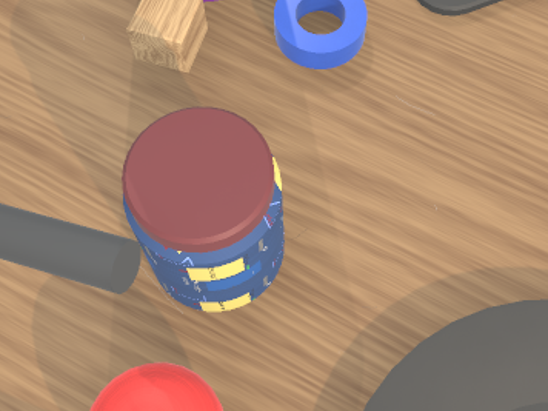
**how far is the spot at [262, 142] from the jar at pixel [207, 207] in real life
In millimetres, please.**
Roughly 40 mm.

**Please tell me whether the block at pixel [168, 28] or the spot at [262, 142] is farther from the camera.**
The block at pixel [168, 28].

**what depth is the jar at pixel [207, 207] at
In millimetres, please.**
Roughly 369 mm.

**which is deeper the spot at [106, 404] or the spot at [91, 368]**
The spot at [91, 368].

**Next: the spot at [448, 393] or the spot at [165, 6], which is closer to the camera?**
The spot at [448, 393].

